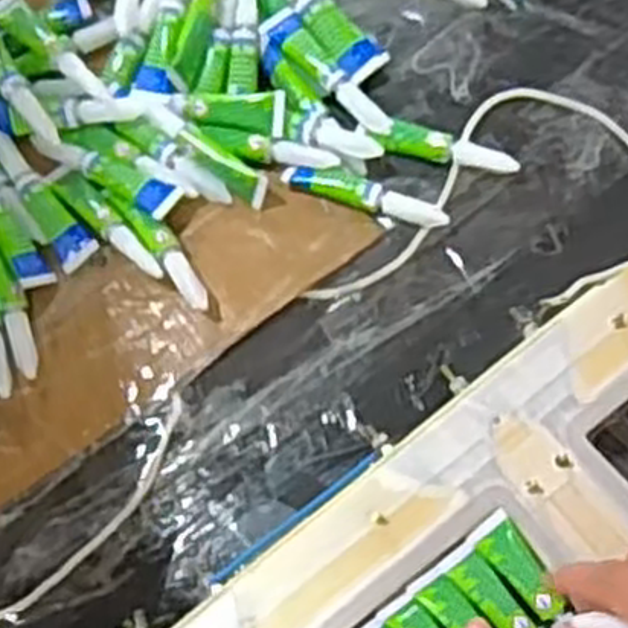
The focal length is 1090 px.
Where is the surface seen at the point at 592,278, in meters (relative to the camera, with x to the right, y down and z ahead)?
(0.128, -0.016, 0.502)

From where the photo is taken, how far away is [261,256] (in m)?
0.54

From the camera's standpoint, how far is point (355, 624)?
44.8cm

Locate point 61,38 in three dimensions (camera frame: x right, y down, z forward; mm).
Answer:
(-120, -129, 561)

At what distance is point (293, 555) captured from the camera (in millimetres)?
459

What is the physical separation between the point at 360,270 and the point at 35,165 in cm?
16.4

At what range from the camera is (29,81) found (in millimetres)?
553

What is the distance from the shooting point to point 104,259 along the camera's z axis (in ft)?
1.77

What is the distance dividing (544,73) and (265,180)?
5.86 inches

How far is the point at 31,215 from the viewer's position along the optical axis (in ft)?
1.79

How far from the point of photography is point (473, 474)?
458 mm

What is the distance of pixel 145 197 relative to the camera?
1.764 ft

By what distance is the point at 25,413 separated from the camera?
526mm

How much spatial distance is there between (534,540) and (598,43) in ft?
0.85

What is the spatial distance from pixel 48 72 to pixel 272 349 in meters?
0.17

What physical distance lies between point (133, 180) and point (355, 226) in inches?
4.27

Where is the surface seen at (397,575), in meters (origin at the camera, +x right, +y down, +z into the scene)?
(0.035, 0.110, 0.452)
